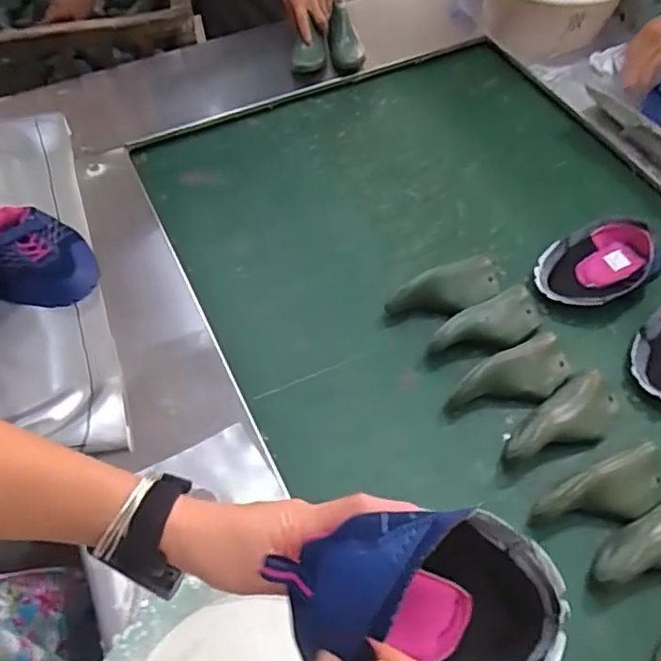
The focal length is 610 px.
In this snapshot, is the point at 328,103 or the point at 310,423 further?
the point at 328,103

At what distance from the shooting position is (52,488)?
0.372 meters

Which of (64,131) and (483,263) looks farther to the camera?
(64,131)

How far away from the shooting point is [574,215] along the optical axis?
102.6cm

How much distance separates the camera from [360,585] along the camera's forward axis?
32.6 cm

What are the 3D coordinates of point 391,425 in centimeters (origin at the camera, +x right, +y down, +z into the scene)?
(8.0, 12.7, 81.3)

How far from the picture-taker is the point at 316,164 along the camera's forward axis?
3.638ft

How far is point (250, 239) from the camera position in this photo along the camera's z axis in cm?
101.2

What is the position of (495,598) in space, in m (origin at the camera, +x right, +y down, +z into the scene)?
(0.109, 0.178, 0.407)

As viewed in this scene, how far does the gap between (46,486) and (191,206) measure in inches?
28.89

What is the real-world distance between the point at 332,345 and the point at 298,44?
66.3 centimetres

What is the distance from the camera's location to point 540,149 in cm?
109.5

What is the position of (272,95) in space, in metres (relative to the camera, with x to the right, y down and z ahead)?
(-0.112, -0.449, 1.175)

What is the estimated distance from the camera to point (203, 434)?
30.68 inches

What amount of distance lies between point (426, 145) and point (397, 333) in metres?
0.413

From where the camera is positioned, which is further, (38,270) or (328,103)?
(328,103)

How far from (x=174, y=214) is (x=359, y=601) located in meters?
0.827

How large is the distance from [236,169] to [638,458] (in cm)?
77.8

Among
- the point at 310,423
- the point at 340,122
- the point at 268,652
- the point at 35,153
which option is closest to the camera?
the point at 268,652

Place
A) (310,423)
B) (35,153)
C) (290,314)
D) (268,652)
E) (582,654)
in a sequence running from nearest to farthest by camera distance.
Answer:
(268,652) < (582,654) < (310,423) < (290,314) < (35,153)

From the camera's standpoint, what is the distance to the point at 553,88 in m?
1.178

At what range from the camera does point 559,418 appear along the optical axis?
0.781 metres

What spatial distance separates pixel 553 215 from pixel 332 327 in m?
0.430
